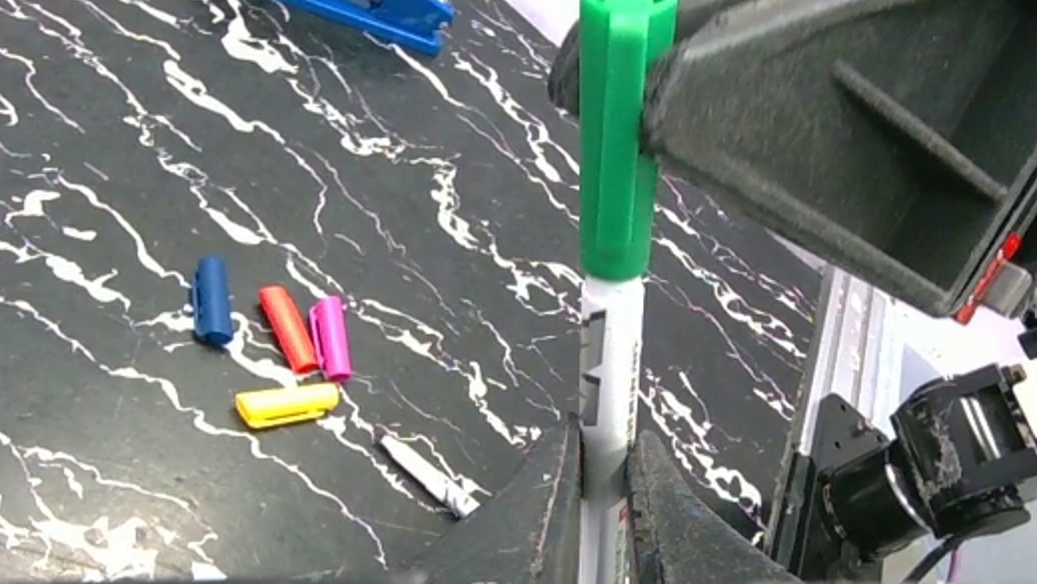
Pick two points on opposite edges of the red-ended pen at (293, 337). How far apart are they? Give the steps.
Physical size ~ 4.3 cm
Edge pixels: (270, 287), (309, 370)
Size in the image = sqrt((309 - 270)**2 + (370 - 287)**2) = 92 px
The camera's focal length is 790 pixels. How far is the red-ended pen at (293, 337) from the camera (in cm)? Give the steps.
Distance from the camera = focal length * physical size / size in the image = 790 * 4.3 / 92 = 36.9 cm
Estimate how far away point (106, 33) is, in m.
0.39
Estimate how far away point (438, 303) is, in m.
0.42
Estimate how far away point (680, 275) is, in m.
0.57
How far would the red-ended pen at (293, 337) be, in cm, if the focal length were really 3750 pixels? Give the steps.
Distance from the camera = focal length * physical size / size in the image = 3750 * 4.3 / 92 = 175.3 cm
